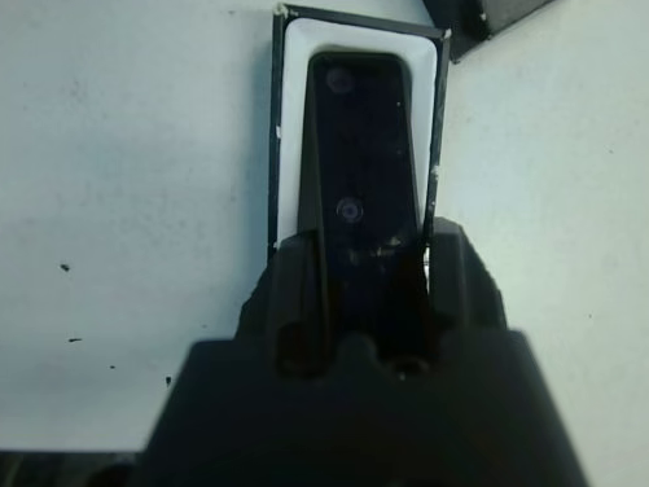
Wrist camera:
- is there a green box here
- nope
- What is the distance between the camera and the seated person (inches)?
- not in frame
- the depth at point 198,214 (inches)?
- 5.1 inches
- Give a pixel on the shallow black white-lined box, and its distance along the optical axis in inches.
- 288,123, 4.2 inches
